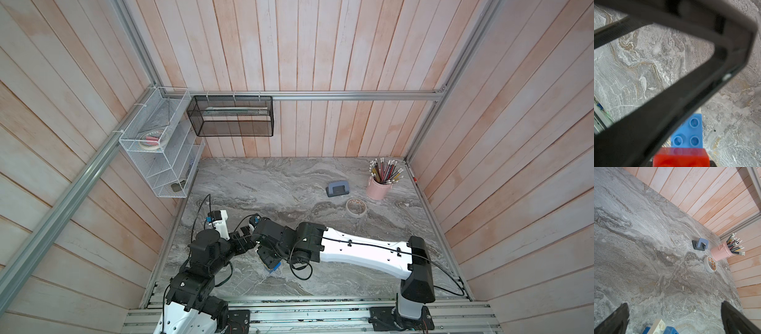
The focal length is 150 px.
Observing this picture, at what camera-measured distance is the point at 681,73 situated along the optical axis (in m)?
0.295

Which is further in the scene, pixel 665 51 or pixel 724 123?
pixel 665 51

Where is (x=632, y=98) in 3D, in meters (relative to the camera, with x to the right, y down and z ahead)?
(-0.089, 0.028, 0.299)

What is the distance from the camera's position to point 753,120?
0.873 ft

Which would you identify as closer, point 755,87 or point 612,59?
point 755,87

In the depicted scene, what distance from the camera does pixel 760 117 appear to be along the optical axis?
0.870 ft

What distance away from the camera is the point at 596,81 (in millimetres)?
313

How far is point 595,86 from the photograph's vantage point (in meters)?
0.313

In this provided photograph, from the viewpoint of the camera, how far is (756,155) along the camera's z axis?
25.7 centimetres

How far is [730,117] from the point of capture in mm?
271

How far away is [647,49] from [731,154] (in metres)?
0.249

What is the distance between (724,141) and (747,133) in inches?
1.73

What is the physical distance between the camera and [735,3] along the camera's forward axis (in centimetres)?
30.5

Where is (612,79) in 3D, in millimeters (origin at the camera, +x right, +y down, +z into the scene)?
(-133, -7, 310)

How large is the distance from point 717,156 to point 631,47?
0.858 feet

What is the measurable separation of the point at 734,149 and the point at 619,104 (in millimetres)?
233

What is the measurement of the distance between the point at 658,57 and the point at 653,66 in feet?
0.066

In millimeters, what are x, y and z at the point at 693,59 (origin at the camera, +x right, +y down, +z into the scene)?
(32, -44, 296)

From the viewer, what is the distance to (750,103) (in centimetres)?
27.1
